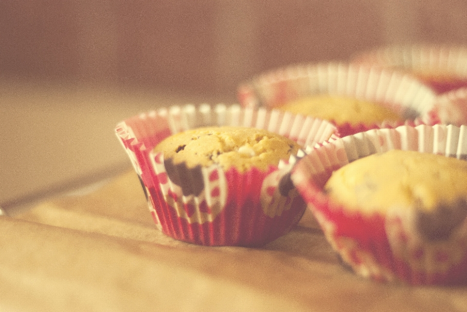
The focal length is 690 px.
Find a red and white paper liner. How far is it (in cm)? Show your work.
Pixel: (213, 186)
Edges: (131, 161), (296, 192)
Apparent span = sqrt((296 - 131)**2 + (192 - 161)**2) = 168 px
Physical span ~ 5.1 cm
Distance from the camera = focal length * physical span / apparent span = 690 * 5.1 / 168 = 20.9 cm
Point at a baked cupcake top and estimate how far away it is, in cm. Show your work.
Pixel: (228, 148)
Edges: (155, 147), (299, 147)
Apparent span = 299 - 155 = 144 px
Physical span ~ 4.5 cm
Distance from the camera = focal length * physical span / apparent span = 690 * 4.5 / 144 = 21.6 cm
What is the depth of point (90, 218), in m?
0.234
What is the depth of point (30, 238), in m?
0.200
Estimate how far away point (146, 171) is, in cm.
21.0
